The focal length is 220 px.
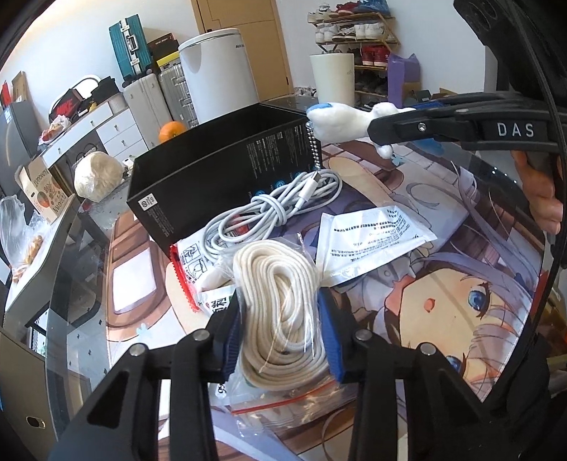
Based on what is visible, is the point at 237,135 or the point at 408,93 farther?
the point at 408,93

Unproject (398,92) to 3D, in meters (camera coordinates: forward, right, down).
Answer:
(1.076, 0.738, -0.894)

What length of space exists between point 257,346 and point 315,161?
0.173 meters

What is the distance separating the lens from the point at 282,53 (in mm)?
2002

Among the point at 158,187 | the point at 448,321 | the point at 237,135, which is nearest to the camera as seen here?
the point at 448,321

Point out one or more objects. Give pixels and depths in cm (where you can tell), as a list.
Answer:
- white cable (274, 205)
- white packet (370, 238): 14.8 cm
- rope bag (281, 309)
- plush (338, 122): 12.8 cm

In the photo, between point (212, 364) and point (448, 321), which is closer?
point (212, 364)

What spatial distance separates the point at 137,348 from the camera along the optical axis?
0.196 feet

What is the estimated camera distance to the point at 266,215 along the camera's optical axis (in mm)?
157

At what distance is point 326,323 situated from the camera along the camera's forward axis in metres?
0.091

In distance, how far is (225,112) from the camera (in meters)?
0.383

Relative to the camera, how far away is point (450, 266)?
13.2 cm

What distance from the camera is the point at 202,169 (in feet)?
0.505

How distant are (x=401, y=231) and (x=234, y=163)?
0.135m

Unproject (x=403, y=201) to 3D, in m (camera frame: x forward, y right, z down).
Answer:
(0.188, 0.115, -0.028)

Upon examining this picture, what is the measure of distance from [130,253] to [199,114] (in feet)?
1.084

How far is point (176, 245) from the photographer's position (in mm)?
173

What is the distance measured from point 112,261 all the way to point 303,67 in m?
2.613
